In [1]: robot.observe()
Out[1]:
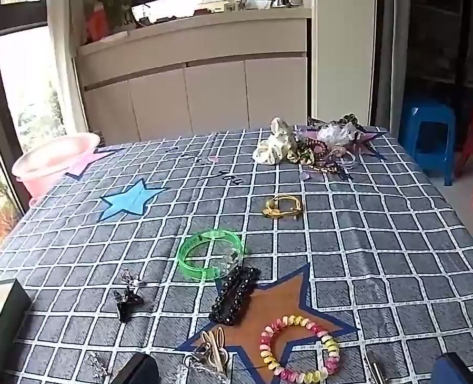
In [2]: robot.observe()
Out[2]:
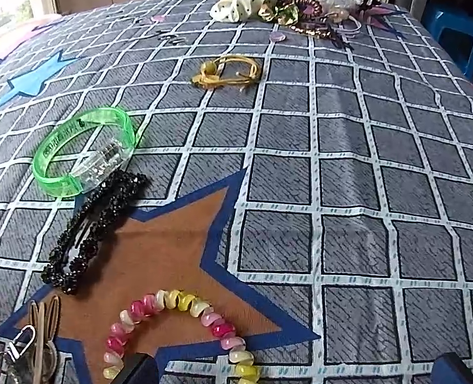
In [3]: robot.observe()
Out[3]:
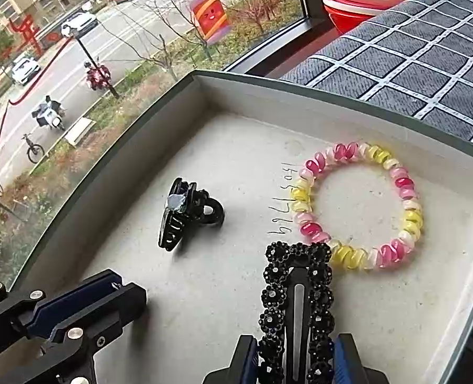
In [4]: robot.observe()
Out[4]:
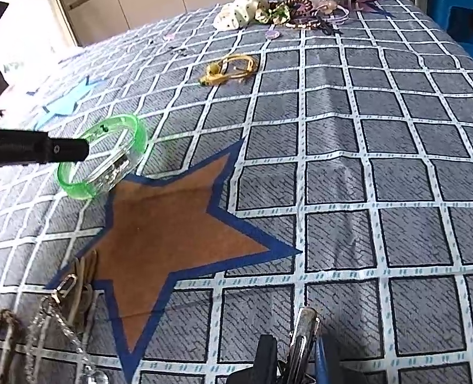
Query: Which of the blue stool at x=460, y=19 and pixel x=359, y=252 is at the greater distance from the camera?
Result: blue stool at x=460, y=19
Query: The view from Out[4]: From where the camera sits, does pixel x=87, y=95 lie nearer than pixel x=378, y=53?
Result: no
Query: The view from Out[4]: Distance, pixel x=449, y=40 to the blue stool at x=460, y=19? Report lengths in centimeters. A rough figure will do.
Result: 121
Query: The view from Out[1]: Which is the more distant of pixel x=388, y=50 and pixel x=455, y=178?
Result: pixel x=455, y=178
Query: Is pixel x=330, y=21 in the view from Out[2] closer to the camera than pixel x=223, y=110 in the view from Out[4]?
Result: no
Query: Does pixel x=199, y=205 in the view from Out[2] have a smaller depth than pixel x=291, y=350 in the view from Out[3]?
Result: no
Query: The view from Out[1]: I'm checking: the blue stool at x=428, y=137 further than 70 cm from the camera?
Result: yes
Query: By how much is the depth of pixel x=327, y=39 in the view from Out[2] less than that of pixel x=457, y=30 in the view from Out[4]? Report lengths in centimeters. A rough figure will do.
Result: 78
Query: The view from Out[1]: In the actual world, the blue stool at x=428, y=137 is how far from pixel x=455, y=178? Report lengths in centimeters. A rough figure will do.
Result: 34
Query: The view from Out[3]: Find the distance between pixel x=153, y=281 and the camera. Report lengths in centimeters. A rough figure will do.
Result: 16
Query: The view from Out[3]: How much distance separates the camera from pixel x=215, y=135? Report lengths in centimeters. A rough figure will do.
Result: 22
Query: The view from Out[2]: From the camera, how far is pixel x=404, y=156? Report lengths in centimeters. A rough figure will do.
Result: 20
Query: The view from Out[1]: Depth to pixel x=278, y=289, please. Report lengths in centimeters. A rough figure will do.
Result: 32
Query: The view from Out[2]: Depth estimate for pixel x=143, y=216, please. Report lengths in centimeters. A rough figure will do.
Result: 17
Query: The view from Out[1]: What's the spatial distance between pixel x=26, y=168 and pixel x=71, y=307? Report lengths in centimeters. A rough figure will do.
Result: 113
